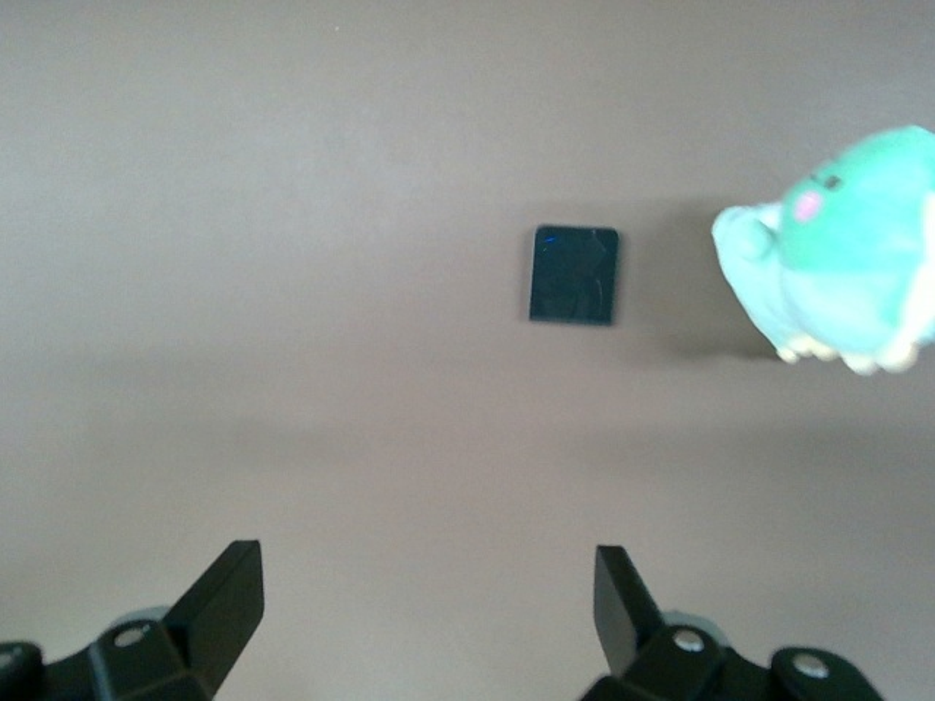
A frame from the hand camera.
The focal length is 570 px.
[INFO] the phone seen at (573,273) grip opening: 8 centimetres
